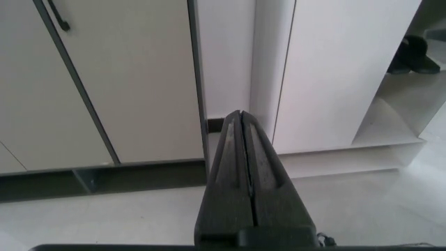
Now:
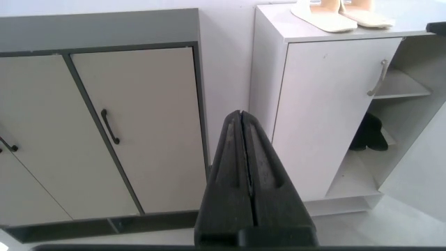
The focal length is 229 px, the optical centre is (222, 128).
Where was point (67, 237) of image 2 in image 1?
[26, 198]
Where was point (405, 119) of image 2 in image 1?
out of view
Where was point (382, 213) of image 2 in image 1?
[419, 171]
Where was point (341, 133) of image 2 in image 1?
[386, 33]
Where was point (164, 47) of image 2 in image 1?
out of view
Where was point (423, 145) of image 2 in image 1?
out of view
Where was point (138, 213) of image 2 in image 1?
[111, 162]
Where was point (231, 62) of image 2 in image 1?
out of view
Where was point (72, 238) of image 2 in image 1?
[32, 200]
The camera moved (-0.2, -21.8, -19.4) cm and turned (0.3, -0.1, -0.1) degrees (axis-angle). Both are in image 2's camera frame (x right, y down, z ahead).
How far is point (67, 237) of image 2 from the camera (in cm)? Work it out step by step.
Same point in image 1: (26, 198)
Lens distortion: small
Without the rotation = (26, 198) rotated by (-0.3, 0.1, 0.1) degrees = (26, 199)
Shift in x = 26 - 67 = -41 px
Pixels from centre = 26 - 222 = -196 px
Depth = (focal length * move right - pixels from centre * move ahead) / shift = (229 * (-0.2) - (-196) * (-19.4)) / (-41) = (-45.8 - 3802.4) / (-41) = -3848.2 / (-41) = 93.9 cm
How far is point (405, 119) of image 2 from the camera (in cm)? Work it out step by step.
Same point in image 1: out of view, so can't triangulate
Estimated depth: about 78.5 cm
